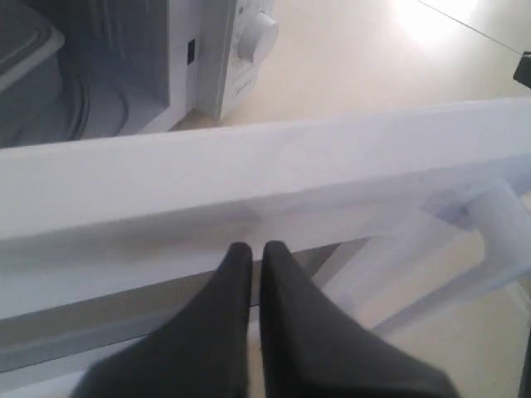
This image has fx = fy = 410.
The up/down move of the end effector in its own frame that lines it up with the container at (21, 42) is 61 millimeters up.
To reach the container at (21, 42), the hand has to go left.
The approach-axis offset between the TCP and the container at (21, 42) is 191 millimeters.
